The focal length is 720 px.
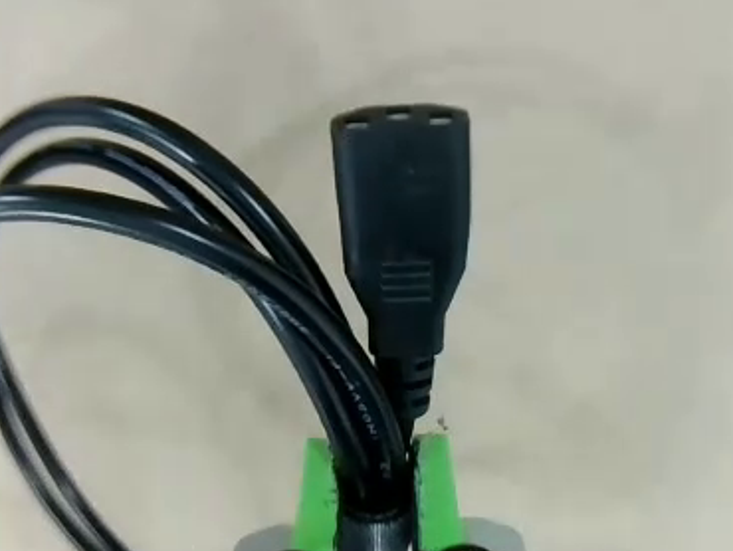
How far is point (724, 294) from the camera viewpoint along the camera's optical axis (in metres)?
0.242

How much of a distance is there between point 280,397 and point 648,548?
168 mm

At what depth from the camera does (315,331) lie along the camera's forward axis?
0.126 metres

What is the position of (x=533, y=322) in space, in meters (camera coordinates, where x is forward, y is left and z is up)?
(0.256, -0.061, -0.017)

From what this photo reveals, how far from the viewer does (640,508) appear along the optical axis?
27.0cm

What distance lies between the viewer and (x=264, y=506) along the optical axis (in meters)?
0.294

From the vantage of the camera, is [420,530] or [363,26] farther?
[363,26]

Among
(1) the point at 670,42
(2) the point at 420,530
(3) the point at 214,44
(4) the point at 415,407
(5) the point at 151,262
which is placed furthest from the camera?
(5) the point at 151,262

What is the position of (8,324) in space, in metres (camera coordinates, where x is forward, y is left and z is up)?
(0.290, 0.158, -0.020)

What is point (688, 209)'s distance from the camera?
237mm

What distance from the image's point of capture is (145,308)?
0.277 metres

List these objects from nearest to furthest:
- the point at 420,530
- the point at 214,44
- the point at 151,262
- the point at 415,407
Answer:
the point at 420,530, the point at 415,407, the point at 214,44, the point at 151,262

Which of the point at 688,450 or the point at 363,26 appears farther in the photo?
the point at 688,450

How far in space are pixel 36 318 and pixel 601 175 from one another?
23.4 centimetres

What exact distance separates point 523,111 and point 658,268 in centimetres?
7.4

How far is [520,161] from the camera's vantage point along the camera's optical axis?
0.241 meters

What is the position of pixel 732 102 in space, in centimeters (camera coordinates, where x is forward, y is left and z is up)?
(22.4, -12.7, 6.2)

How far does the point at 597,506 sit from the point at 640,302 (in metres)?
0.088

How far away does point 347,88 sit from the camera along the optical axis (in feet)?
0.796

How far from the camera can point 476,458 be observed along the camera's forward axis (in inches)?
10.80

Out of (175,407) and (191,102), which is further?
(175,407)

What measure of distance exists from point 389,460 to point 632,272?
0.149 meters
